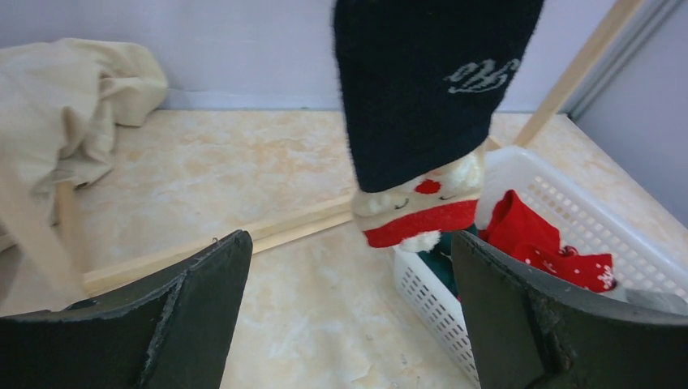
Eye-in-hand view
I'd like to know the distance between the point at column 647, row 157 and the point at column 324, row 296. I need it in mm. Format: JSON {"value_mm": 749}
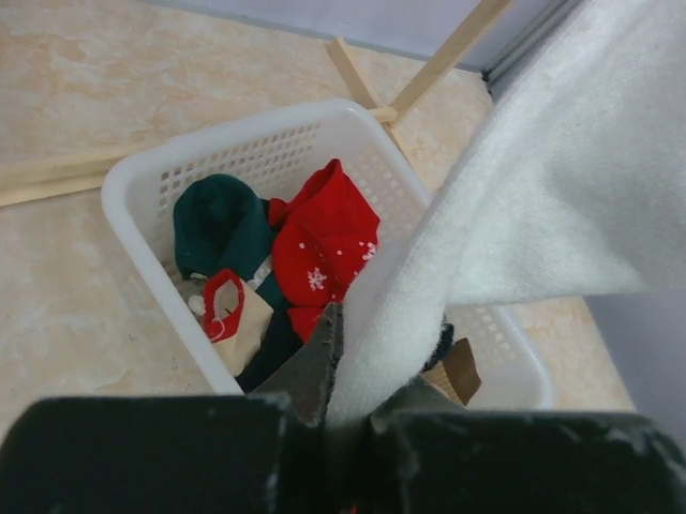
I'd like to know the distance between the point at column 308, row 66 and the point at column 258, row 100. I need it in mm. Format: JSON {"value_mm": 106}
